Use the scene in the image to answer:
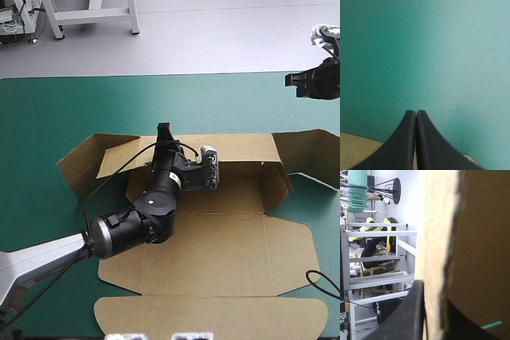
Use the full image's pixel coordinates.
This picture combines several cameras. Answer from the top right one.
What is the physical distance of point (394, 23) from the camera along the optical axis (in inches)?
16.23

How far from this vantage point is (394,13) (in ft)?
1.376

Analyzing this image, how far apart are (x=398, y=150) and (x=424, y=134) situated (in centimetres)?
1.8

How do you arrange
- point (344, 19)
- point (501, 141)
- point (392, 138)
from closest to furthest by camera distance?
point (392, 138) → point (501, 141) → point (344, 19)

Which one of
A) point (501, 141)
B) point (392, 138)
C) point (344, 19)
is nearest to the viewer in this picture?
point (392, 138)

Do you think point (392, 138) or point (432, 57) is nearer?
point (392, 138)

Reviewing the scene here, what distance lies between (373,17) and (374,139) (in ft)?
0.962

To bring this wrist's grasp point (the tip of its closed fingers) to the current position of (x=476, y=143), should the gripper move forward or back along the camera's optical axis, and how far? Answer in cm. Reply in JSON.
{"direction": "forward", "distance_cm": 20.1}

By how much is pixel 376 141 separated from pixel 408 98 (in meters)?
0.110

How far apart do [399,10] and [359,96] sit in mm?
227

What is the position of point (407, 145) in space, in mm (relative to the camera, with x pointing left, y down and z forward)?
(8, 26, 78)

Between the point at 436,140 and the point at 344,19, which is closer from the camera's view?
the point at 436,140

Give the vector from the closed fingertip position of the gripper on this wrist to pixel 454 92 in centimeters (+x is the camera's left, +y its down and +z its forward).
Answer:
(-6.5, -1.2, 22.8)

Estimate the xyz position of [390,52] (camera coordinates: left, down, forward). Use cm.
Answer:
(7.9, -7.5, 39.9)

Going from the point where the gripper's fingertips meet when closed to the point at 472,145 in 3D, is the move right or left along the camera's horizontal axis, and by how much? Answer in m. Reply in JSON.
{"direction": "right", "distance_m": 0.091}

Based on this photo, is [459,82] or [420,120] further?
[459,82]

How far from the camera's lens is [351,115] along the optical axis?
0.388 meters

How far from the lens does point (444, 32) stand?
38.0 centimetres

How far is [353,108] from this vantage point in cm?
39.0

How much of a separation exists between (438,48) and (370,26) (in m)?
0.186

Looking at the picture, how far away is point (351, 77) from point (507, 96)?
335 mm

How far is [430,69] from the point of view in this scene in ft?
1.220

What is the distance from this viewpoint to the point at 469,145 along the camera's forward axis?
326 mm

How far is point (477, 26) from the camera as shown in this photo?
367mm

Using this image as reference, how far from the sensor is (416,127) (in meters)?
0.101

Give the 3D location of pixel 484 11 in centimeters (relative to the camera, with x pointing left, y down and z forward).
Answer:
(-12.4, -15.3, 36.9)

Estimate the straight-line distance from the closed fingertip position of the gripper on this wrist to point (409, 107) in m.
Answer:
0.243
